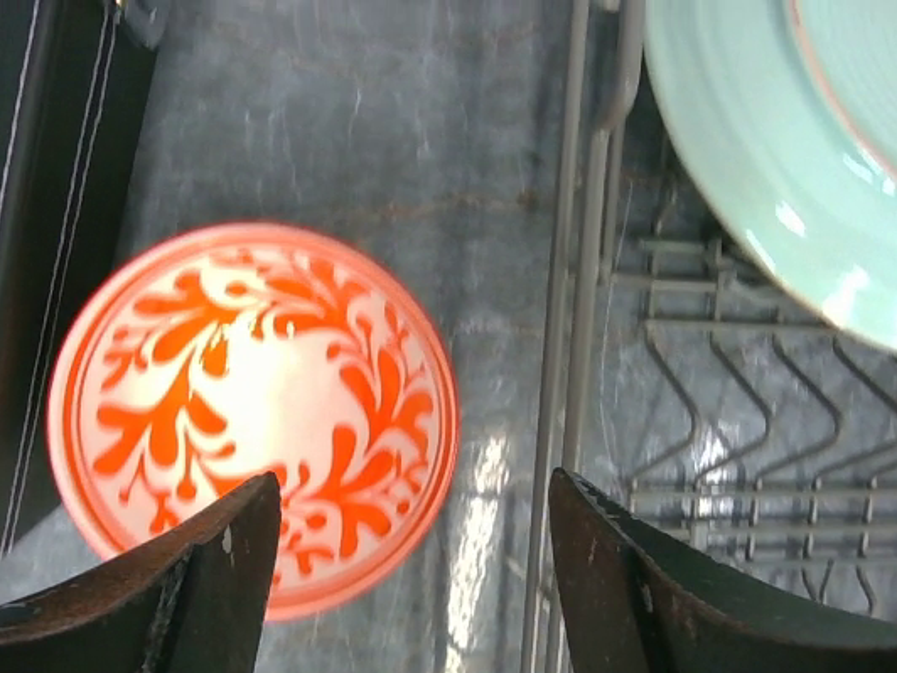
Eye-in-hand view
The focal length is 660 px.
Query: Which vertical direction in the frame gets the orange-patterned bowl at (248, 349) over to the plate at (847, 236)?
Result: Up.
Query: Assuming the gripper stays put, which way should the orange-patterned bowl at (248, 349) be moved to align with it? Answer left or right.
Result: Right.
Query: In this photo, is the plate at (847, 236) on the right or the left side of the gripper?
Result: Right.
